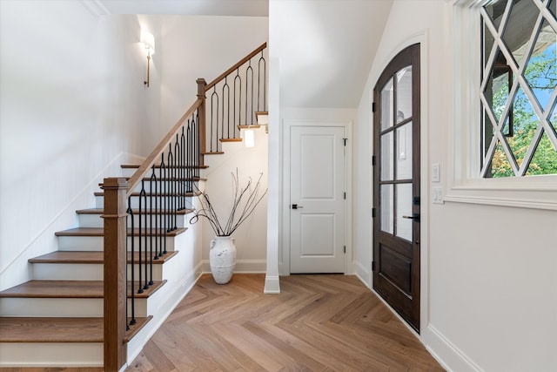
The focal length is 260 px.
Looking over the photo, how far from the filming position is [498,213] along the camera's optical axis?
129cm

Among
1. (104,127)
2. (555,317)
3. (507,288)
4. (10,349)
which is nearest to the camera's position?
(555,317)

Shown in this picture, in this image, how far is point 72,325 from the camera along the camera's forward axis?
1.74 m

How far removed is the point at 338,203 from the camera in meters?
3.35

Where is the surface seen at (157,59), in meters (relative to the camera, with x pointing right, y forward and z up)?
(-2.00, 4.24, 2.08)

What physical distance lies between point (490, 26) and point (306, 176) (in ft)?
7.16

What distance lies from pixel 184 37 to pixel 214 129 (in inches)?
63.0

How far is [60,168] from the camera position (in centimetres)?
243

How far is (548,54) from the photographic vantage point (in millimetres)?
1173

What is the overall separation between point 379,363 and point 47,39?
143 inches

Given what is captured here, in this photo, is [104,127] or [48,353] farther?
[104,127]

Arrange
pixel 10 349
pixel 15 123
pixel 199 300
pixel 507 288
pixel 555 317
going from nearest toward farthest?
pixel 555 317, pixel 507 288, pixel 10 349, pixel 15 123, pixel 199 300

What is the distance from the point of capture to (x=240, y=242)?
3436mm

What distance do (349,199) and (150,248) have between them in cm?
235

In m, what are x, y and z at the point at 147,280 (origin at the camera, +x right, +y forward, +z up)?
(-1.07, 2.09, -0.76)

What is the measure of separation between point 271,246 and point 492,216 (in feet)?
6.42

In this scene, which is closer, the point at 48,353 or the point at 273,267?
the point at 48,353

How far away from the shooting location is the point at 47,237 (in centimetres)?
225

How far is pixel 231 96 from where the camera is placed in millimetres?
4410

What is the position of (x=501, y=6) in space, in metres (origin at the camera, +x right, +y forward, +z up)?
(1.25, 1.44, 1.01)

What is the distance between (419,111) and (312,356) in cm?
192

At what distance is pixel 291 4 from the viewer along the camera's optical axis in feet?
8.39

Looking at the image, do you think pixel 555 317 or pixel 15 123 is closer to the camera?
pixel 555 317
